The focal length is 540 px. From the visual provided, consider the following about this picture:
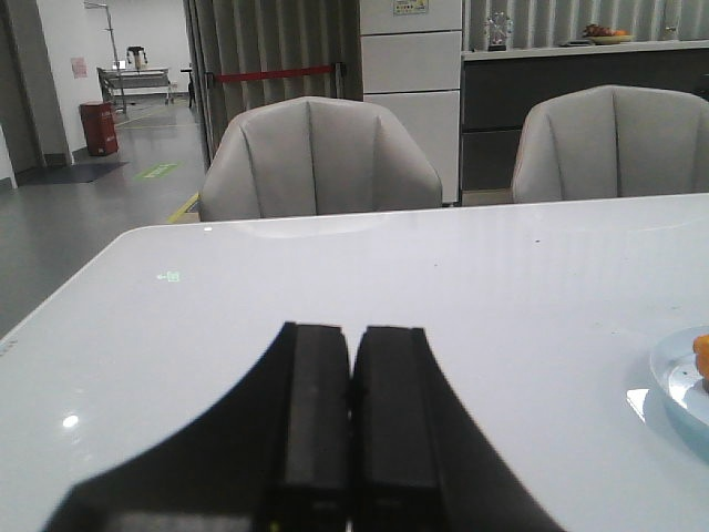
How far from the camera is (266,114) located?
46.13 inches

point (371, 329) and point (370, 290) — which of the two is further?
point (370, 290)

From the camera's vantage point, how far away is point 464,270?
2.217ft

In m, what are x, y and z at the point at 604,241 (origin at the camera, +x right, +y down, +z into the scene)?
(0.340, -0.001, 0.747)

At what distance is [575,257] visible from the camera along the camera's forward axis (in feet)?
2.286

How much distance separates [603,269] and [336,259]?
33.3cm

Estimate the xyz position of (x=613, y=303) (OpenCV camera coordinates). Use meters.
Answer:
(0.270, 0.065, 0.573)

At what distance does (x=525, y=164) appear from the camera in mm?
1042

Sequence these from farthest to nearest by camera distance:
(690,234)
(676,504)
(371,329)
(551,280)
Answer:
(690,234), (551,280), (676,504), (371,329)

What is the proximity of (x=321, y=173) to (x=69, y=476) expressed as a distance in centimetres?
88.5

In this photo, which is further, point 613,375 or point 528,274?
point 528,274

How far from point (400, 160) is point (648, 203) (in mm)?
465

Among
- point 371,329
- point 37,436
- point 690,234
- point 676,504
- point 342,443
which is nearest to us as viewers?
point 342,443

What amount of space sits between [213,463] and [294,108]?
117.6 cm

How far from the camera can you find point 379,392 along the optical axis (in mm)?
90

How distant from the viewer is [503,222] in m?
0.850

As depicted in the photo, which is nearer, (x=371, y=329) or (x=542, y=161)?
(x=371, y=329)

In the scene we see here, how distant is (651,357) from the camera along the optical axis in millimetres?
444

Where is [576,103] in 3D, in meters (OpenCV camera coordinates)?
(0.449, -0.279, 1.110)

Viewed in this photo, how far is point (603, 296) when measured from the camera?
58.8cm

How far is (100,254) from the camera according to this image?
80.8cm

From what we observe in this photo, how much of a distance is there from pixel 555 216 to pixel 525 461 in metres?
0.565
